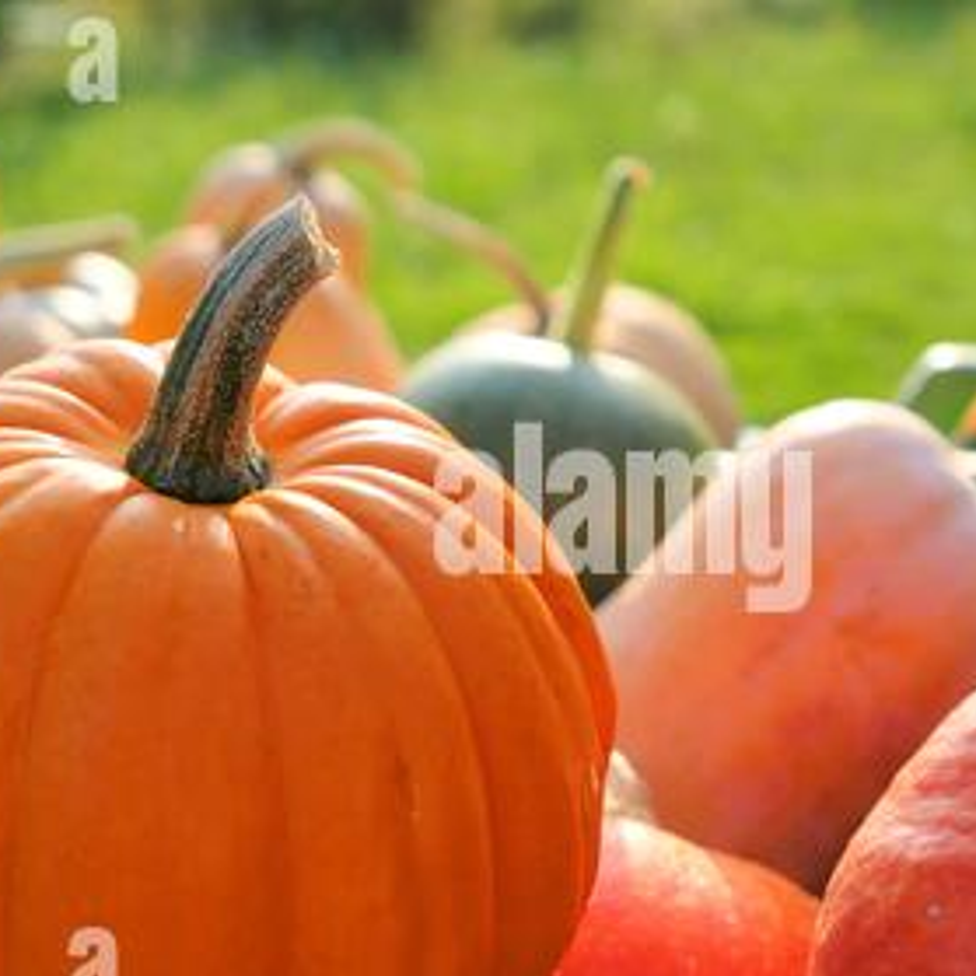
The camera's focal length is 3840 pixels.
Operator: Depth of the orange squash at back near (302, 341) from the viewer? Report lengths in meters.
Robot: 1.87 m
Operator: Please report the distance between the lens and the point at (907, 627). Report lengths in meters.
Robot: 1.54 m
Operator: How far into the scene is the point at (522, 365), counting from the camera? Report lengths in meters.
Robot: 1.76 m
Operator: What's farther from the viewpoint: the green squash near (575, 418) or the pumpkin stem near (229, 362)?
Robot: the green squash
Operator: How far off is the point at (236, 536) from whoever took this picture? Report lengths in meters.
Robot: 1.23 m
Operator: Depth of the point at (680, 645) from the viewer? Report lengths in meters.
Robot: 1.57 m
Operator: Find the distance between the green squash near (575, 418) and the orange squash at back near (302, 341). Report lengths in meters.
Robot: 0.19 m
